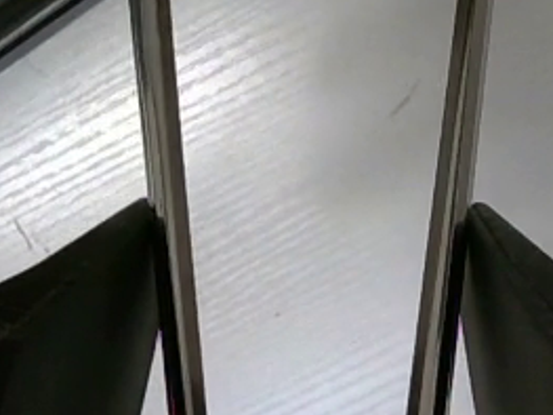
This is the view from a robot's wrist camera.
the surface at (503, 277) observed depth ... 106 millimeters
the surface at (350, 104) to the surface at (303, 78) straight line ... 15 millimeters
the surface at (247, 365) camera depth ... 259 millimeters
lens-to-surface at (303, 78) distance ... 228 millimeters
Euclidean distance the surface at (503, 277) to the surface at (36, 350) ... 57 millimeters
